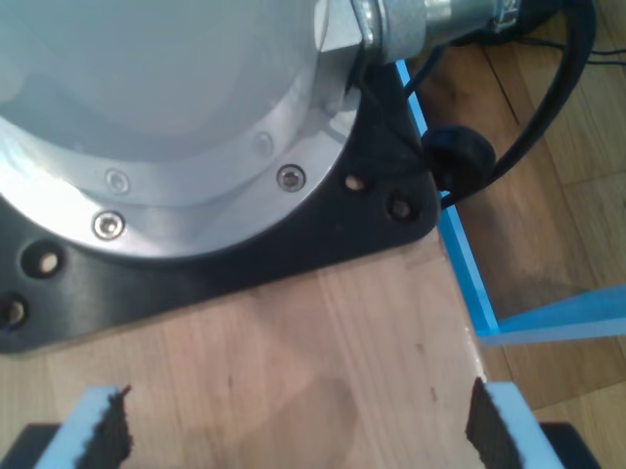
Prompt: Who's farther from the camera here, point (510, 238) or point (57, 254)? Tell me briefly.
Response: point (510, 238)

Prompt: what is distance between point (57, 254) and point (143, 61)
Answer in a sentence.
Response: It's about 10.8 cm.

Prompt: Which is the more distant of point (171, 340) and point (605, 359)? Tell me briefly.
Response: Point (605, 359), I'd say.

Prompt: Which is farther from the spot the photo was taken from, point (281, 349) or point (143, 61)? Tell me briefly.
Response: Farther: point (281, 349)

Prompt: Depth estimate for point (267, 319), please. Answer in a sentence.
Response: I'd estimate 18.7 cm.

